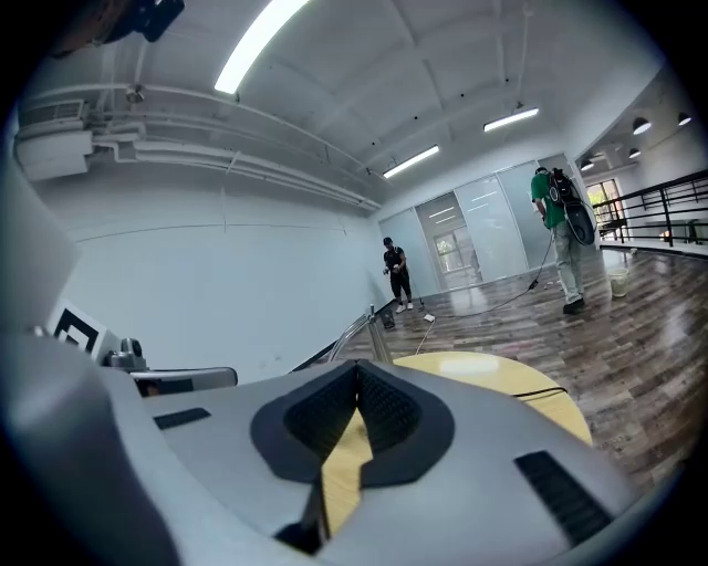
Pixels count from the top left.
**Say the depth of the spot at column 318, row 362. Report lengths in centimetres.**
230.9 centimetres

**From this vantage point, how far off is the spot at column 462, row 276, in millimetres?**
3794 millimetres

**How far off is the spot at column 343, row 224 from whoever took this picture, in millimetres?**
3903 millimetres

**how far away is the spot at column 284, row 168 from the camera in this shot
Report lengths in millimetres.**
2093 millimetres

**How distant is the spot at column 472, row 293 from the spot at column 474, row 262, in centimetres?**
93.6 centimetres

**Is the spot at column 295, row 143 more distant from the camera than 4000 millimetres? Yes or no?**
no

